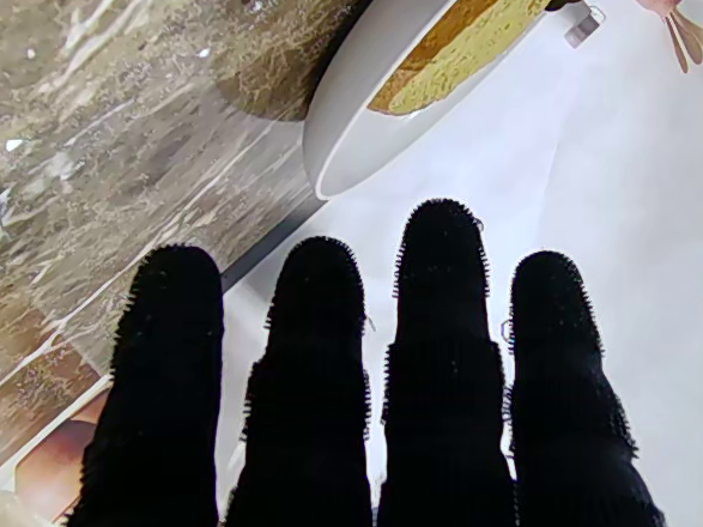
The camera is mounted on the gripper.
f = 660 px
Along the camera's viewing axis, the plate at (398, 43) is 26.4 cm out.
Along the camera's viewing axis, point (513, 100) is 68.6 cm out.
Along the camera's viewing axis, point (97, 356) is 47.5 cm out.
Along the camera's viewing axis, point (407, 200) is 66.6 cm out.
